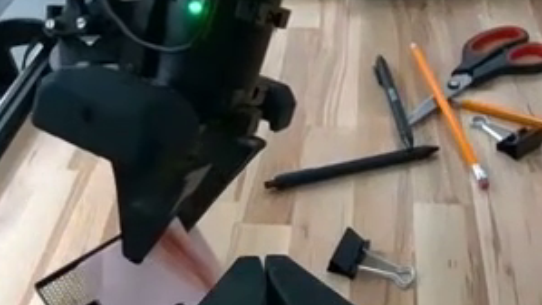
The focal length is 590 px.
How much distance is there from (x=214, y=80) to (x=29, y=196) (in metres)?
0.309

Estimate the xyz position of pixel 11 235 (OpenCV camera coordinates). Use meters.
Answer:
(-0.212, 0.067, 0.459)

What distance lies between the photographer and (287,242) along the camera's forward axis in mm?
439

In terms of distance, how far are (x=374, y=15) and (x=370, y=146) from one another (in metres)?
0.220

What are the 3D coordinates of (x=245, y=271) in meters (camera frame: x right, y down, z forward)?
(-0.004, 0.020, 0.096)

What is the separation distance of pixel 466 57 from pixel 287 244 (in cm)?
27.9

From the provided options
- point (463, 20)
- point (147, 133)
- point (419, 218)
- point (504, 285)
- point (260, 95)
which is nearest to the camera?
point (147, 133)

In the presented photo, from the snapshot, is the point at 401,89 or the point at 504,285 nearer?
the point at 504,285

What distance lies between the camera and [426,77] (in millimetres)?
567

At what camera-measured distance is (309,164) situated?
0.501 metres

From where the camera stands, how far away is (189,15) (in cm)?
25.2

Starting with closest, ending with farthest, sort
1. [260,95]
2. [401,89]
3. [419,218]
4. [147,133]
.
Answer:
1. [147,133]
2. [260,95]
3. [419,218]
4. [401,89]

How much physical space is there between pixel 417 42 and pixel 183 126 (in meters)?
0.431

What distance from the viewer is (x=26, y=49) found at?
25.75 inches

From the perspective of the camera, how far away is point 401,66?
59.9 centimetres

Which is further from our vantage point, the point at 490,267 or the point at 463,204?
the point at 463,204

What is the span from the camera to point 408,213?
0.454 m

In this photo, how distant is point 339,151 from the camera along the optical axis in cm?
51.0

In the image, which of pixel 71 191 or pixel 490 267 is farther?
pixel 71 191

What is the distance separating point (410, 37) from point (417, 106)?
0.387 feet

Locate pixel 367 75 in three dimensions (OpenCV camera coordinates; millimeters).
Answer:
(92, -75, 590)

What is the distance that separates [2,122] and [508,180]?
17.84 inches

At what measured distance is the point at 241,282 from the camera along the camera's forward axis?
0.090m
